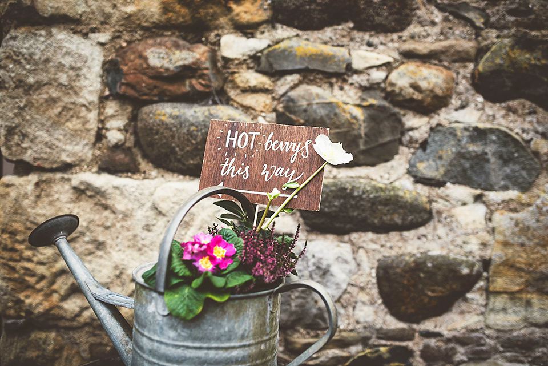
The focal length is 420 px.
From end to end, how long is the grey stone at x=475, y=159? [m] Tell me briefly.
It measures roughly 0.264 metres.

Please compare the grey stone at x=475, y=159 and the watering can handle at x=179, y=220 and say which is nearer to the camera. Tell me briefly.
It's the watering can handle.

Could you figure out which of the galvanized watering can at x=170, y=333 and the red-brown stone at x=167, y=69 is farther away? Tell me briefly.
The red-brown stone lies farther out.

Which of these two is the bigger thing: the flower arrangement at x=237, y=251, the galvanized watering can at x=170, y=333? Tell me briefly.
The galvanized watering can, in real size.

